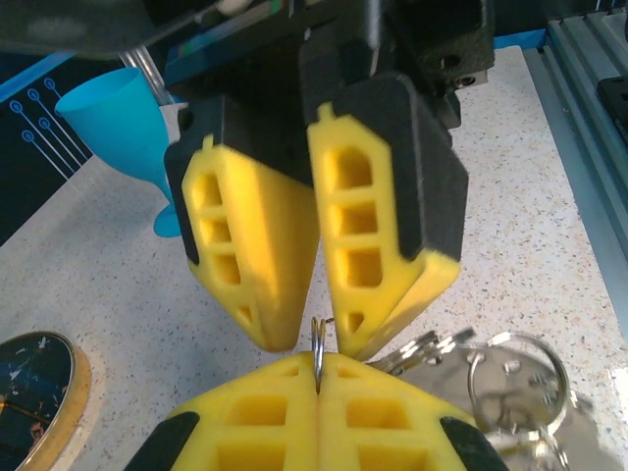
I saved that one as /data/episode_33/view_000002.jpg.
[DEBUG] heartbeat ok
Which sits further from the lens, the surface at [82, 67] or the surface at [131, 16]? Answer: The surface at [82, 67], by depth.
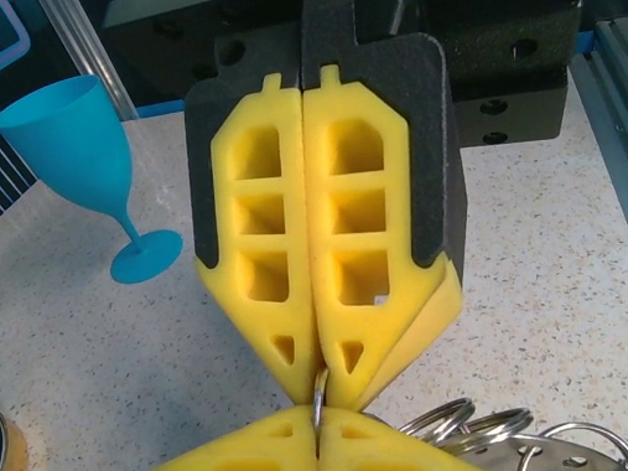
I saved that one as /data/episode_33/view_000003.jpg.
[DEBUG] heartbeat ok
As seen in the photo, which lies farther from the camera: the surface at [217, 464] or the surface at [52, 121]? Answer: The surface at [52, 121], it's more distant.
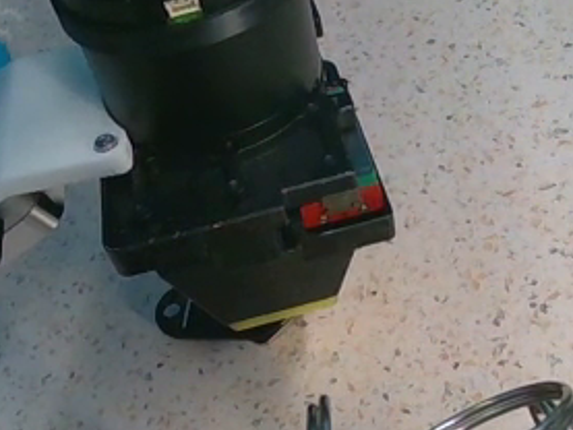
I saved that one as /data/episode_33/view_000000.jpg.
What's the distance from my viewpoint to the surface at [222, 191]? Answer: Around 7.5 inches.
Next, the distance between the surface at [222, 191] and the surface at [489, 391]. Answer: I'd say 4.5 inches.
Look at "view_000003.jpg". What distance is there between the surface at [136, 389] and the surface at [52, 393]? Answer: Straight line: 3.0 inches.
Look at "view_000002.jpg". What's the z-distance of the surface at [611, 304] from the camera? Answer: It's about 10.0 inches away.
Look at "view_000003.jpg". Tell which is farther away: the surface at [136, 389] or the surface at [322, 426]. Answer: That's the surface at [136, 389].
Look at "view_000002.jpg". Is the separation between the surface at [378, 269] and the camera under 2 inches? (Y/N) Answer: N
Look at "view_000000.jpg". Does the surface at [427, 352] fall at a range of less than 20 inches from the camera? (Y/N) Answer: Y
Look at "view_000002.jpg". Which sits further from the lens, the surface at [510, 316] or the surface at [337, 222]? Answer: The surface at [510, 316], by depth.
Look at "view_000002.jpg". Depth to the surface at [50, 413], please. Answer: The surface at [50, 413] sits about 11.4 inches away.
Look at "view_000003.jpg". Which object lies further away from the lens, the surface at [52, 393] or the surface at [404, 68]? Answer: The surface at [52, 393].
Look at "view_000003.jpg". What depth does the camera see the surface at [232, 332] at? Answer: It's about 14.3 inches away.
